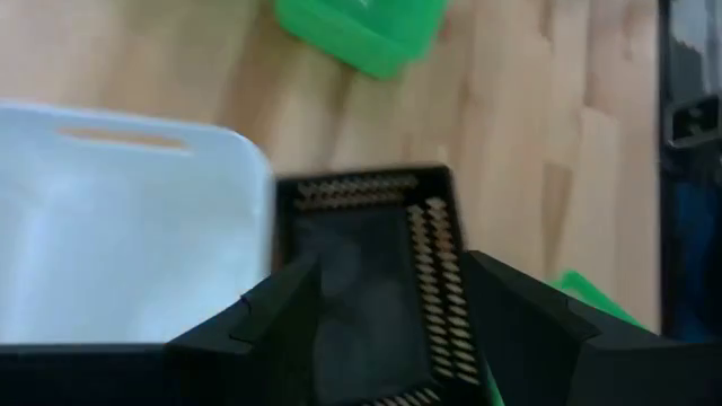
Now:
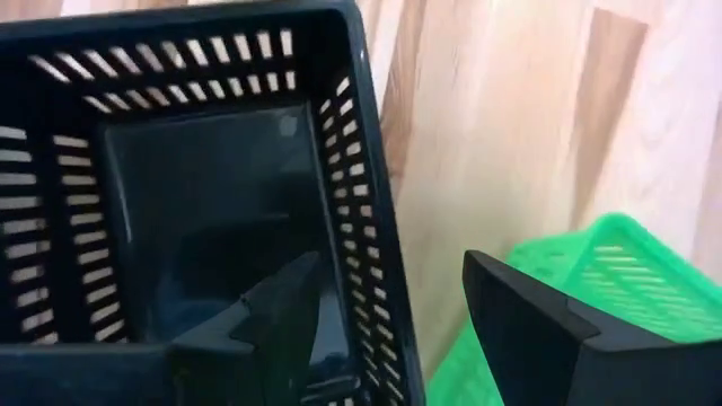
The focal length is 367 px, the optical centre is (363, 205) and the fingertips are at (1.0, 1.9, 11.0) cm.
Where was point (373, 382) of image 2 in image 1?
[446, 375]
